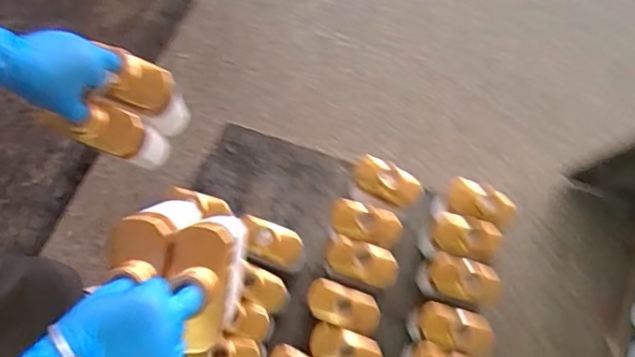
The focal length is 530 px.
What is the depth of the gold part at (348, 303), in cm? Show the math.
Opposite edges: (307, 293), (380, 319)
Physical span ≈ 12.2 cm
Span in pixels = √((380 - 307)² + (319 - 293)²) = 77 px
Distance from the camera = focal length × physical span / span in pixels = 530 × 12.2 / 77 = 84.0 cm
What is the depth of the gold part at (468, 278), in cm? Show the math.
Opposite edges: (427, 269), (499, 291)
Physical span ≈ 12.2 cm
Span in pixels = √((499 - 427)² + (291 - 269)²) = 75 px
Distance from the camera = focal length × physical span / span in pixels = 530 × 12.2 / 75 = 86.2 cm
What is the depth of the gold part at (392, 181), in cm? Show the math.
Opposite edges: (354, 165), (418, 197)
Physical span ≈ 12.3 cm
Span in pixels = √((418 - 354)² + (197 - 165)²) = 72 px
Distance from the camera = focal length × physical span / span in pixels = 530 × 12.3 / 72 = 90.5 cm
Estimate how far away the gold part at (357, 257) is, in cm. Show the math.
Opposite edges: (326, 250), (397, 274)
Physical span ≈ 12.2 cm
Span in pixels = √((397 - 326)² + (274 - 250)²) = 75 px
Distance from the camera = focal length × physical span / span in pixels = 530 × 12.2 / 75 = 86.2 cm
